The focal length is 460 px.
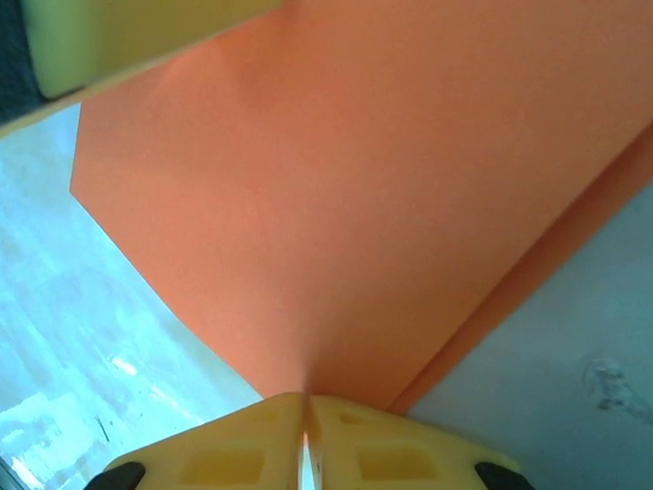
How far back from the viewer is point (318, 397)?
86 millimetres

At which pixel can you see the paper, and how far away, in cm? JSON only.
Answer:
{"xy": [380, 164], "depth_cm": 6.7}

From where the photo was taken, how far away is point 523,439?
6.8cm

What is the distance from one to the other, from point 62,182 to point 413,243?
0.318 ft

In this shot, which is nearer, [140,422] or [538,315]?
[538,315]

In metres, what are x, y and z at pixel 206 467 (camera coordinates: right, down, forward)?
(-0.018, 0.034, 0.071)

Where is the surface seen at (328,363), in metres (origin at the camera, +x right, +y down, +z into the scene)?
(0.000, 0.022, 0.085)

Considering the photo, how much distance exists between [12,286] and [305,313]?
0.132 metres

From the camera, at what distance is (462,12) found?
2.15 inches

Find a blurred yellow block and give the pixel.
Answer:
(145, 12)

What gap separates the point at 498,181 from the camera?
0.059m

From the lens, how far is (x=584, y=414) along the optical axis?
6.2 centimetres

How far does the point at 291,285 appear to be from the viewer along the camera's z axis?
0.084 metres

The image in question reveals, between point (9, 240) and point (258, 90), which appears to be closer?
point (258, 90)

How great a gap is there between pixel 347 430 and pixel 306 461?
0.029 meters

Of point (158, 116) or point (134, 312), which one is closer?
point (158, 116)

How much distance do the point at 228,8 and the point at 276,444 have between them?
0.060m

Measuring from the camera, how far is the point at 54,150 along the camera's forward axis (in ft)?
0.377

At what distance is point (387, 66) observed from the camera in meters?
0.062
